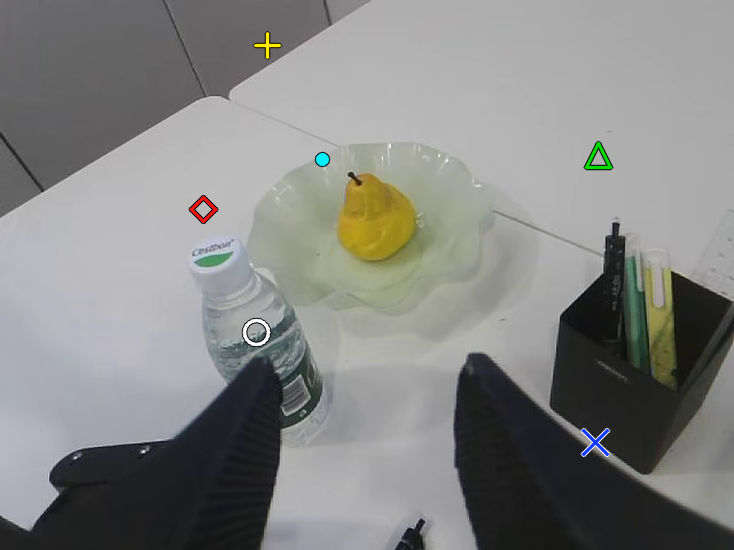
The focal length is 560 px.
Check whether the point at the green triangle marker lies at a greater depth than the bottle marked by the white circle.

yep

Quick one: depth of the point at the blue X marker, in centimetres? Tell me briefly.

Approximately 37.9 cm.

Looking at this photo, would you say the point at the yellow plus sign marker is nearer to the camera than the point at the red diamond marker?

nope

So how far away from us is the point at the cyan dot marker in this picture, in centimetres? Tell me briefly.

Approximately 57.8 cm.

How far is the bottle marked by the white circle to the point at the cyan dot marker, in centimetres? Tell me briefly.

Roughly 28.2 cm in a straight line.

